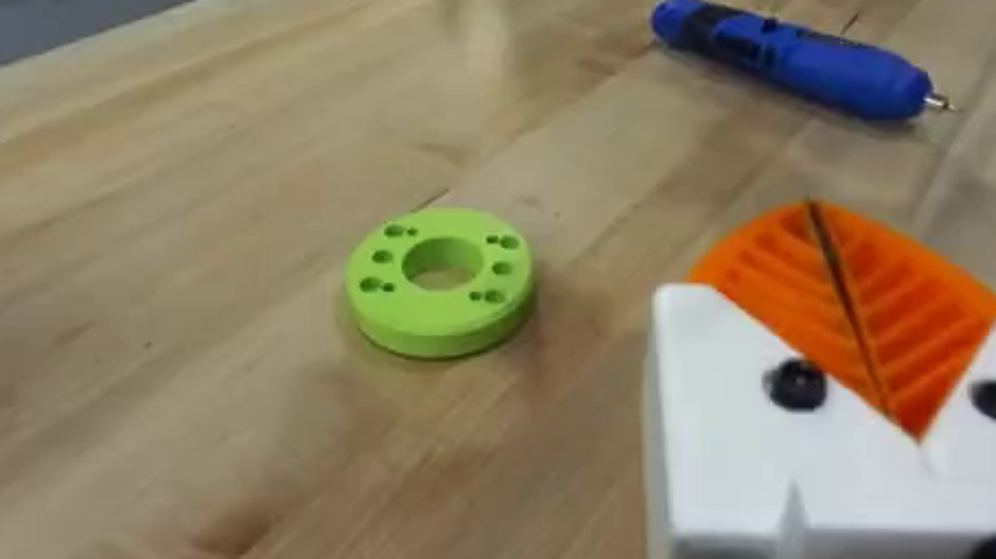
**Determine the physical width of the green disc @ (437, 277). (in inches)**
about 3.4 in

